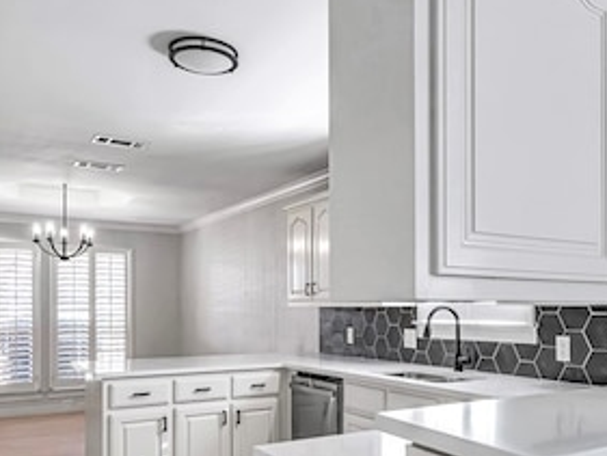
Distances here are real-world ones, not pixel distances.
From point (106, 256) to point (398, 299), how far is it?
741 cm

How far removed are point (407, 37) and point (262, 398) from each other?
340 cm

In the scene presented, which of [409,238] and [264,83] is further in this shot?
[264,83]

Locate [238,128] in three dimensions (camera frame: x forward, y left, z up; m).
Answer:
(3.99, 0.37, 0.59)

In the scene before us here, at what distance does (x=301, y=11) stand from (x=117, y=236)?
6.23 m

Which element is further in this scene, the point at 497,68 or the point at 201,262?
the point at 201,262

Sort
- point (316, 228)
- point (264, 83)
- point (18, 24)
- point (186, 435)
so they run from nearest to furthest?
1. point (18, 24)
2. point (264, 83)
3. point (186, 435)
4. point (316, 228)

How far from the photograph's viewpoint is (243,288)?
644cm

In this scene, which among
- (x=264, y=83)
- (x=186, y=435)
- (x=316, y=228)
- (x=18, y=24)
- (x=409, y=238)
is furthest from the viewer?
(x=316, y=228)

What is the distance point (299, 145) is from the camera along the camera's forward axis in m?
4.37

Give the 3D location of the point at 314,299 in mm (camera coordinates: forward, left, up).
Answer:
(4671, -100, -546)

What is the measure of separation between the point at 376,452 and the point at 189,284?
6.82 metres

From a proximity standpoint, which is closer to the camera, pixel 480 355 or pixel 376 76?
pixel 376 76

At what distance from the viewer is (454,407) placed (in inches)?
51.0

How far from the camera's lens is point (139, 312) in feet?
27.0

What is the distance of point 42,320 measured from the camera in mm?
7695

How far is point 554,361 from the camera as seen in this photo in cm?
292

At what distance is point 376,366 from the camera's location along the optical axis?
3923mm

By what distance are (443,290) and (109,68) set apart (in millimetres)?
2410

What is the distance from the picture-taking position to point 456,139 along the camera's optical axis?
1163 millimetres

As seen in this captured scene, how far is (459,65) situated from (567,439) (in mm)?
700

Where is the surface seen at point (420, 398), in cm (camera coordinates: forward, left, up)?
(295, -58, -84)

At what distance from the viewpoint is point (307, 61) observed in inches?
117
